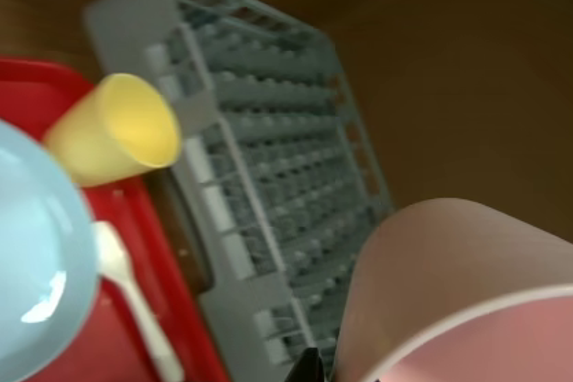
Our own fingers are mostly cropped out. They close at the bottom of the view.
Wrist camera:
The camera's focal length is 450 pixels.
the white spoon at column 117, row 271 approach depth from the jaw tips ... 237 millimeters
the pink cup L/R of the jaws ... right
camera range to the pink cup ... 122 millimeters
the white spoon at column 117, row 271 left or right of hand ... left
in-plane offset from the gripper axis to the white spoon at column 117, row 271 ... 181 millimeters to the left / 134 millimeters down
